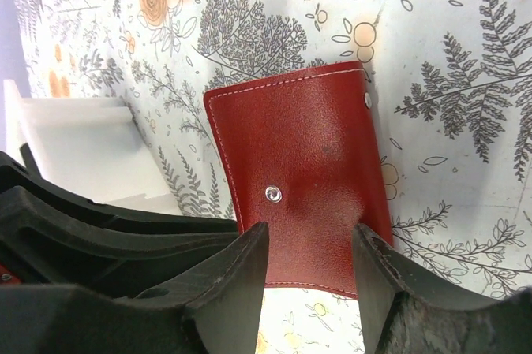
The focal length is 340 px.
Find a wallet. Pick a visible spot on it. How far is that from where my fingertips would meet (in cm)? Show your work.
Where the fingertips would meet: at (310, 232), depth ≈ 14.9 cm
Wallet: at (290, 122), depth ≈ 14.7 cm
Forward = object depth - fingertip depth = 14.7 - 14.9 = -0.2 cm
Right of the fingertips ≈ -0.8 cm
Down from the fingertips ≈ -4.7 cm
Straight-line distance = sqrt(forward^2 + right^2 + down^2) = sqrt((-0.2)^2 + (-0.8)^2 + (-4.7)^2) = 4.8 cm
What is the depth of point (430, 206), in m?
0.14
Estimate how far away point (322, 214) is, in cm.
15.6
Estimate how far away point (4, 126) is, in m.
0.52
